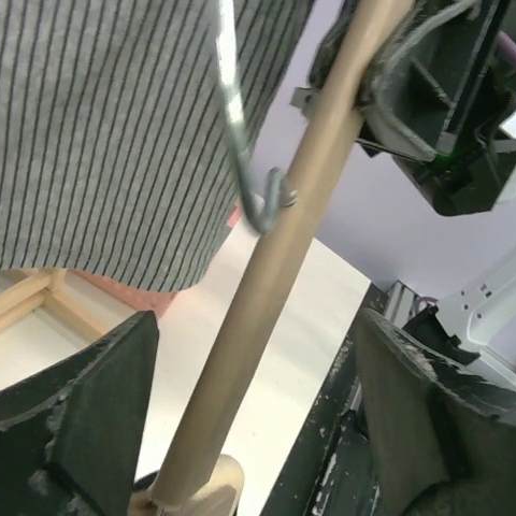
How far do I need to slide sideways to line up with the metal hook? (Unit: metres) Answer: right: 0.007
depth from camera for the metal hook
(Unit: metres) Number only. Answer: 0.133
